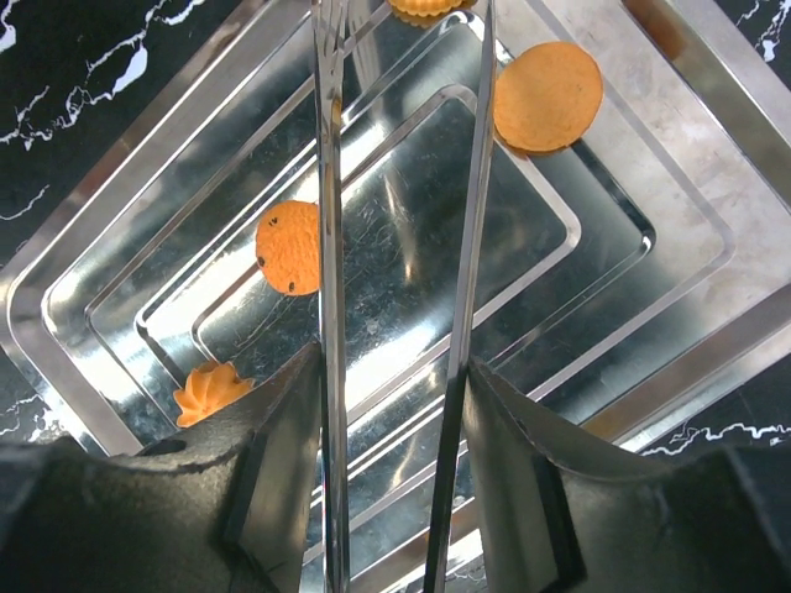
The round cookie @ [550, 89] is the target; the vertical direction the orange flower-shaped cookie @ [215, 386] needs to travel in the image is up.
To bring the orange flower-shaped cookie @ [215, 386] to the horizontal middle of the image, push it to the right.
To sit at the horizontal centre of the frame, the round cookie @ [550, 89] should move left.
